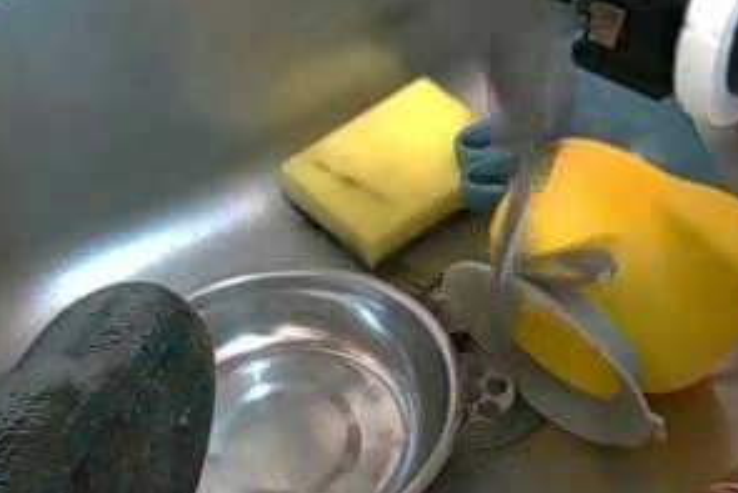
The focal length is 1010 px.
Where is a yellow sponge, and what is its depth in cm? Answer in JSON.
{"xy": [384, 171], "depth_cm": 47.1}
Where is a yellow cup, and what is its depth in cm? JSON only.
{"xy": [639, 261], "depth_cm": 33.9}
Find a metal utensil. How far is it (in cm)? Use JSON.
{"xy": [531, 329], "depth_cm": 37.5}
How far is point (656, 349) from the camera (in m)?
0.35
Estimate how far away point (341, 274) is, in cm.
42.2
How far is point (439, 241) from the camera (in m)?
0.46
